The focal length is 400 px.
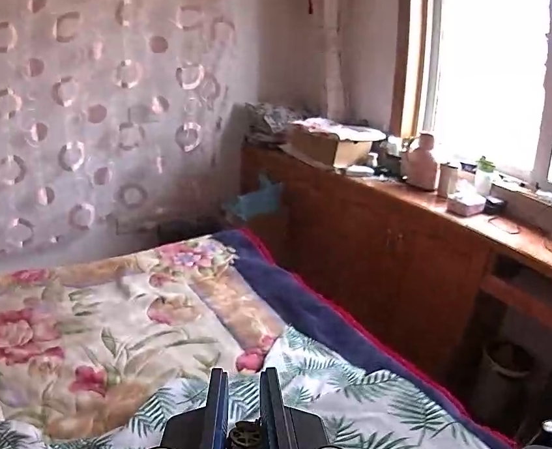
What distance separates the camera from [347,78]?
2109mm

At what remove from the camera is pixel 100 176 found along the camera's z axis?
1.87 meters

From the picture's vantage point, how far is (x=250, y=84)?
2.19m

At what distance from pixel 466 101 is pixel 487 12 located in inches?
18.48

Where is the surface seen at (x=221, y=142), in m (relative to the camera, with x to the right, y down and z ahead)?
(-0.298, -0.462, 2.197)

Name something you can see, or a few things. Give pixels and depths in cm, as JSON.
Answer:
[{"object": "bed", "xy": [36, 346], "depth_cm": 85.1}, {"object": "bin", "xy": [502, 365], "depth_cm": 137.5}, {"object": "cluttered wooden desk", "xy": [506, 227], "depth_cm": 129.8}]

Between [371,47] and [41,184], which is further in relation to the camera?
[371,47]

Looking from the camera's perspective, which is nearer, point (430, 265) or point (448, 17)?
point (430, 265)

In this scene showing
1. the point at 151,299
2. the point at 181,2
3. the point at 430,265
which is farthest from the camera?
the point at 181,2

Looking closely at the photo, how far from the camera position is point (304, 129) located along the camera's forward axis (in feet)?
6.13

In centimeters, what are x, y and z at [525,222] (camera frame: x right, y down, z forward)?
(100.6, -4.2, 139.4)

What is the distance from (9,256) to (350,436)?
1905mm

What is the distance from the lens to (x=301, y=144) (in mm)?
1932

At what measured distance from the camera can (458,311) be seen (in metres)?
1.32

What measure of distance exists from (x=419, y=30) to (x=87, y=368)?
2.00m

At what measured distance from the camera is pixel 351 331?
1.04 m

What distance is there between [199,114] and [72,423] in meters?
1.71

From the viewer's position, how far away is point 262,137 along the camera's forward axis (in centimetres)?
221.0
